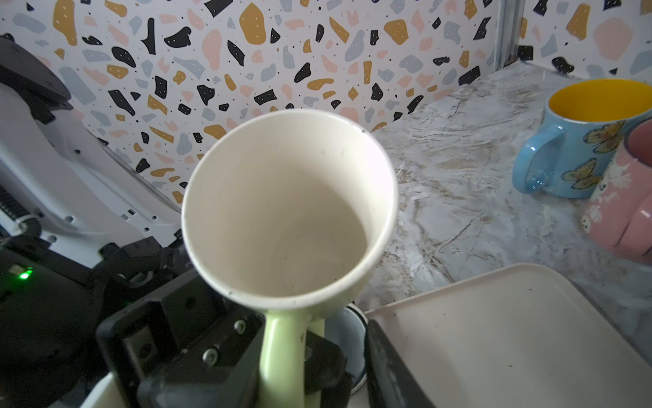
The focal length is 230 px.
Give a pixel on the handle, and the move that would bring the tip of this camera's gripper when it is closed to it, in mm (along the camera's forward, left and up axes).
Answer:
(282, 346), offset (-23, 11, 8)

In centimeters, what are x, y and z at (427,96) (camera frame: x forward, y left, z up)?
(63.1, -29.3, 27.2)

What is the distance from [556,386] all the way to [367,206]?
0.897 feet

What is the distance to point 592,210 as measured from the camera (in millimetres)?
260

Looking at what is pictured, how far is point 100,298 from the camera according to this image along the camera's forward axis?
164mm

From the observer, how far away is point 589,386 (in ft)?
0.673

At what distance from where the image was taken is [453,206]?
0.372m

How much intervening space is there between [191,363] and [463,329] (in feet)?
0.935

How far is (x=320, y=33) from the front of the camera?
0.516 metres

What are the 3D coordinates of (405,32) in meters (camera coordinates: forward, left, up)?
(0.535, -0.197, 0.370)

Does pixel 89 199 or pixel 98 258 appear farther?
pixel 89 199

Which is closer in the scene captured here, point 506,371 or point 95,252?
point 95,252

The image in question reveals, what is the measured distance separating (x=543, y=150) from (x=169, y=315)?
15.99 inches

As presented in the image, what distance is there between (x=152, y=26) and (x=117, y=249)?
489 mm

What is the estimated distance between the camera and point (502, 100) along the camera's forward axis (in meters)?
0.479

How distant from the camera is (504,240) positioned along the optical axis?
1.017 ft

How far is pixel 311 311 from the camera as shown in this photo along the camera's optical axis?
0.236 ft
